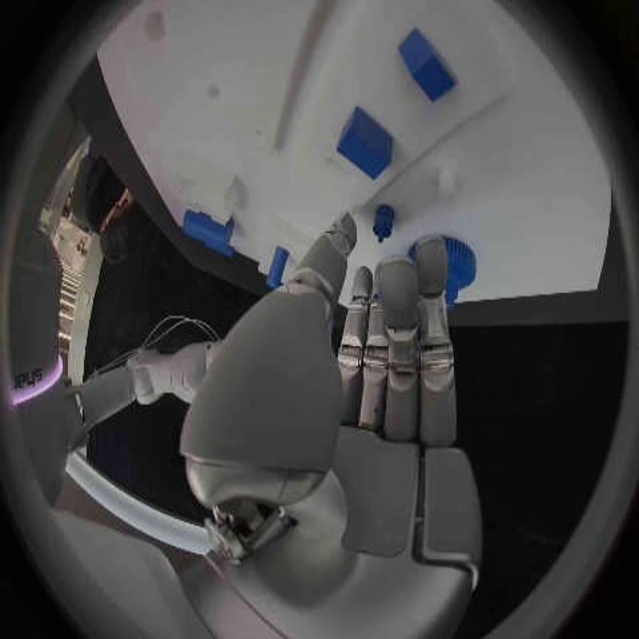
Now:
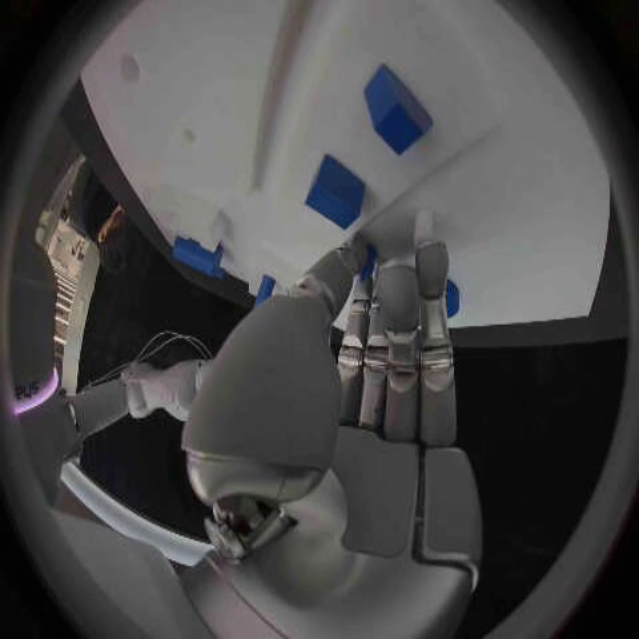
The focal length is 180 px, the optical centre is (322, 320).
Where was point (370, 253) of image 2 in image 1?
[389, 215]
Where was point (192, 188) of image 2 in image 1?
[207, 154]
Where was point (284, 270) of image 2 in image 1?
[299, 241]
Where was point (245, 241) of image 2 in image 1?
[260, 211]
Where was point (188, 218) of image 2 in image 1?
[202, 186]
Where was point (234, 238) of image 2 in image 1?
[249, 209]
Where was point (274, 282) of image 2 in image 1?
[288, 255]
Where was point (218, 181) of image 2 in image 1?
[237, 143]
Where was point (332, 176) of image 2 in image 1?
[361, 127]
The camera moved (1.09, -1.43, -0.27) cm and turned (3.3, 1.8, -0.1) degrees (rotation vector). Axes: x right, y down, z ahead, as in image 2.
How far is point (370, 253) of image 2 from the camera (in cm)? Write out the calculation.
Same point in image 1: (389, 215)
Lens distortion: too large to triangulate
Depth by eye ≈ 11.6 cm
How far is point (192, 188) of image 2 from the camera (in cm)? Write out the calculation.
Same point in image 1: (207, 154)
Lens distortion: too large to triangulate
Depth by eye ≈ 10.7 cm
